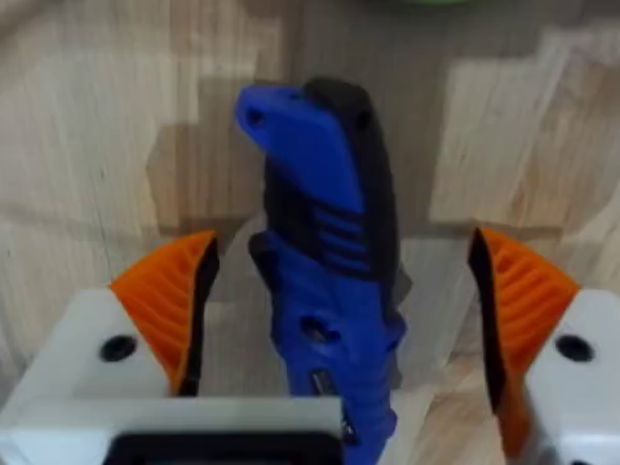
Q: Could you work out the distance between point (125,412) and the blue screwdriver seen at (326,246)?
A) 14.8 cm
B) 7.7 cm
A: B)
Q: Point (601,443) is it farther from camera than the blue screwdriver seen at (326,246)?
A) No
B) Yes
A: A)
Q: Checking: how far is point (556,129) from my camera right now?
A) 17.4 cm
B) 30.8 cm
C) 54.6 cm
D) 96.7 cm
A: A)
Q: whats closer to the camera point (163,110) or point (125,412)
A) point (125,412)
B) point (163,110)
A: A)
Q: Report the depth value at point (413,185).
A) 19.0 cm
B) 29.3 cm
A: A)
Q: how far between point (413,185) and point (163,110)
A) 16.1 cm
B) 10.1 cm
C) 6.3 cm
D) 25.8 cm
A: B)
